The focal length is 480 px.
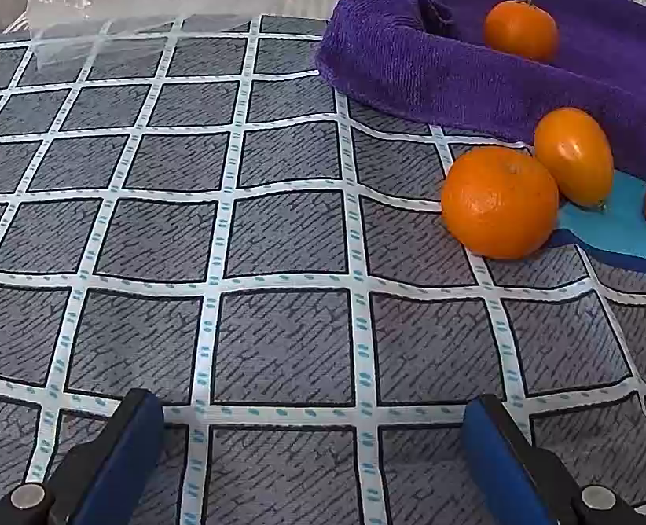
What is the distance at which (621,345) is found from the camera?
129mm

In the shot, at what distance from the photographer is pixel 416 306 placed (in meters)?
0.138

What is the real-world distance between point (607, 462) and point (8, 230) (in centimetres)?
20.7

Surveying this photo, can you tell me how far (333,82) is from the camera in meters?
0.194

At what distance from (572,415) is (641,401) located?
0.024 m

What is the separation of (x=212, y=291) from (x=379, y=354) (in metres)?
0.051

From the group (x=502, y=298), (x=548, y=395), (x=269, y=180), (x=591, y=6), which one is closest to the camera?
(x=548, y=395)

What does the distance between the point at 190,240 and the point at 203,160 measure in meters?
0.040

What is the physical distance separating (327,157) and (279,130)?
0.028 metres

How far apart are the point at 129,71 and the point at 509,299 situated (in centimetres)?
20.0

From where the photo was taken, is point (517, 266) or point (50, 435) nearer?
point (50, 435)

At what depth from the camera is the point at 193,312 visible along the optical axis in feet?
0.440

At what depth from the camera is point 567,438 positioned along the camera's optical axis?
11.4 centimetres

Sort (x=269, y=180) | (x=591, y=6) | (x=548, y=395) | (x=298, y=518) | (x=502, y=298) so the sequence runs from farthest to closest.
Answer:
(x=591, y=6) → (x=269, y=180) → (x=502, y=298) → (x=548, y=395) → (x=298, y=518)

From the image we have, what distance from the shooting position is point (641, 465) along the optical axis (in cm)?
10.2

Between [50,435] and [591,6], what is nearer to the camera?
[50,435]

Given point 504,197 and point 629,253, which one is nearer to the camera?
point 504,197

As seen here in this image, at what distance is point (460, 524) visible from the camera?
0.322 feet

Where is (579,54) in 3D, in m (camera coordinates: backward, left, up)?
(-0.265, -0.169, 0.137)

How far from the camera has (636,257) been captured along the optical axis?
0.161m

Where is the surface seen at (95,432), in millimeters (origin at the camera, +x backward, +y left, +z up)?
(-108, 58, -43)

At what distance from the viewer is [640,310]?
14.4 cm

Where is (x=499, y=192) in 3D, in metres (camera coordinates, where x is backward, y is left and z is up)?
(-0.140, -0.054, 0.021)
